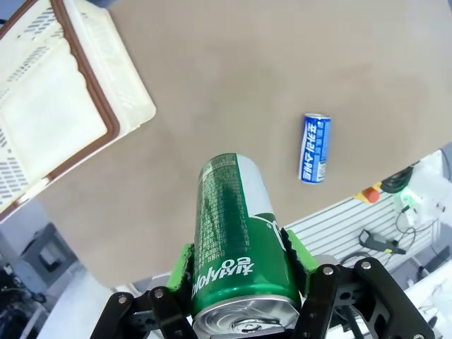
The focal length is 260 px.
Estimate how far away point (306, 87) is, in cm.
46.4
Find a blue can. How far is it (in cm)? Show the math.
Location: (315, 148)
Edge pixels: (311, 183), (318, 114)
Span in the image = sqrt((318 - 311)^2 + (183 - 114)^2) = 69 px
Real span: about 13.2 cm
Distance = focal length * real span / span in the image = 260 * 13.2 / 69 = 49.7 cm
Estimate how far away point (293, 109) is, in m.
0.480
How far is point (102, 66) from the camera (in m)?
0.269
